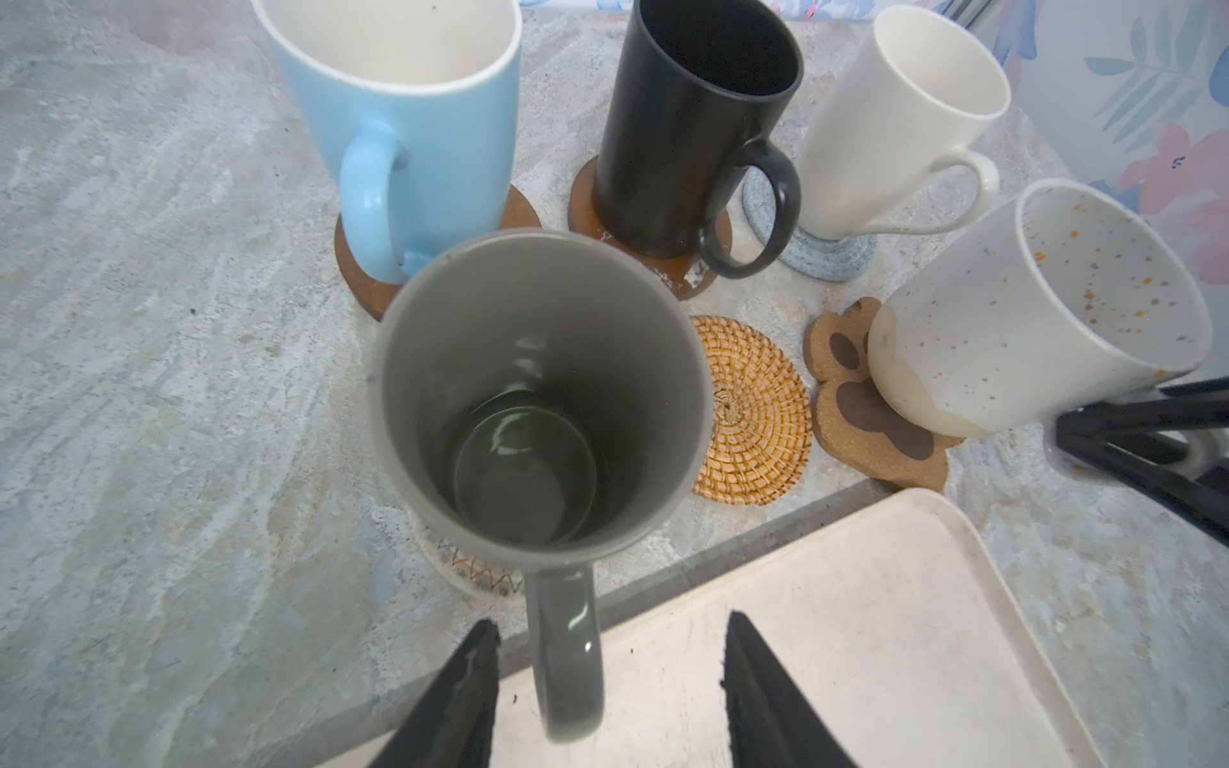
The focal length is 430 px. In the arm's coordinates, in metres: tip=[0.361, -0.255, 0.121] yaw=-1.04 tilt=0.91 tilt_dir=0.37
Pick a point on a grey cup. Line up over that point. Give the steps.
Grey cup: pixel (535, 334)
Going straight down, the gripper lands at: (599, 643)
Offset right in the image ≈ -0.017 m
Offset up in the image ≈ 0.090 m
Image right, in the arm's axes = (cos(yaw), sin(yaw)) = (cos(-1.04), sin(-1.04)) = (0.506, -0.862)
Image up, in the arm's axes = (-sin(yaw), cos(yaw)) = (0.862, 0.506)
Move = offset right × image right + offset up × image up = -0.017 × (0.506, -0.862) + 0.090 × (0.862, 0.506) = (0.069, 0.060) m
New position = tip + move = (0.361, -0.255) + (0.069, 0.060) = (0.430, -0.195) m
Length of the move = √(0.069² + 0.060²) = 0.091 m
Lined up to begin with (within 0.02 m)? 0.091 ≥ 0.02, so no
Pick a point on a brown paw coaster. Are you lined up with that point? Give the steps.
Brown paw coaster: pixel (864, 433)
Going straight down, the gripper lands at: (599, 643)
Offset right in the image ≈ 0.182 m
Offset up in the image ≈ 0.093 m
Image right, in the arm's axes = (cos(yaw), sin(yaw)) = (cos(-1.04), sin(-1.04)) = (0.506, -0.862)
Image up, in the arm's axes = (-sin(yaw), cos(yaw)) = (0.862, 0.506)
Move = offset right × image right + offset up × image up = 0.182 × (0.506, -0.862) + 0.093 × (0.862, 0.506) = (0.172, -0.110) m
New position = tip + move = (0.361, -0.255) + (0.172, -0.110) = (0.533, -0.365) m
Length of the move = √(0.172² + (-0.110)²) = 0.204 m
Lined up (within 0.02 m)? 0.204 ≥ 0.02, so no
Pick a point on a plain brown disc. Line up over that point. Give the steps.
Plain brown disc: pixel (518, 206)
Going straight down, the gripper lands at: (599, 643)
Offset right in the image ≈ -0.030 m
Offset up in the image ≈ 0.209 m
Image right, in the arm's axes = (cos(yaw), sin(yaw)) = (cos(-1.04), sin(-1.04)) = (0.506, -0.862)
Image up, in the arm's axes = (-sin(yaw), cos(yaw)) = (0.862, 0.506)
Move = offset right × image right + offset up × image up = -0.030 × (0.506, -0.862) + 0.209 × (0.862, 0.506) = (0.165, 0.132) m
New position = tip + move = (0.361, -0.255) + (0.165, 0.132) = (0.526, -0.123) m
Length of the move = √(0.165² + 0.132²) = 0.211 m
Lined up to begin with (within 0.02 m)? 0.211 ≥ 0.02, so no
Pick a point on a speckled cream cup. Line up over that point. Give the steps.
Speckled cream cup: pixel (1056, 313)
Going straight down, the gripper lands at: (599, 643)
Offset right in the image ≈ 0.177 m
Offset up in the image ≈ 0.100 m
Image right, in the arm's axes = (cos(yaw), sin(yaw)) = (cos(-1.04), sin(-1.04)) = (0.506, -0.862)
Image up, in the arm's axes = (-sin(yaw), cos(yaw)) = (0.862, 0.506)
Move = offset right × image right + offset up × image up = 0.177 × (0.506, -0.862) + 0.100 × (0.862, 0.506) = (0.176, -0.102) m
New position = tip + move = (0.361, -0.255) + (0.176, -0.102) = (0.537, -0.357) m
Length of the move = √(0.176² + (-0.102)²) = 0.203 m
Lined up to begin with (within 0.02 m)? 0.203 ≥ 0.02, so no
